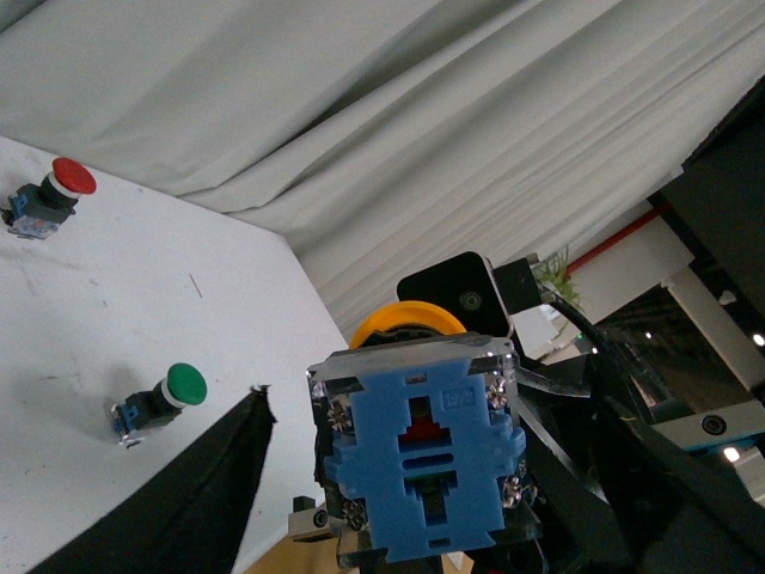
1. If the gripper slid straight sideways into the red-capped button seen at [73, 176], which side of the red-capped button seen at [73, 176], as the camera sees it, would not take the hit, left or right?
left
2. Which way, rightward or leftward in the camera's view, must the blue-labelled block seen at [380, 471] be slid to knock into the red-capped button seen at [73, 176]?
leftward
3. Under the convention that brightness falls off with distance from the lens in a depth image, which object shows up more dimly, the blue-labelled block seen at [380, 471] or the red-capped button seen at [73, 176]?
the red-capped button
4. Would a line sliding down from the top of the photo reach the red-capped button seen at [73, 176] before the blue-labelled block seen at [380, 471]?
yes
